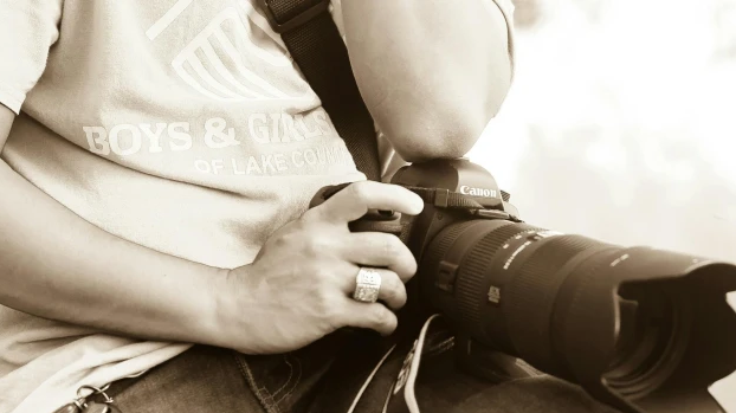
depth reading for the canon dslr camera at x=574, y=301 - 24.1 in
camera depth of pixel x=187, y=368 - 30.1 in
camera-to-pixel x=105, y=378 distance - 28.9 in
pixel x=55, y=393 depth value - 28.3 in
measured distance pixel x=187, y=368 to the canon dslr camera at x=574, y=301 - 11.8 in
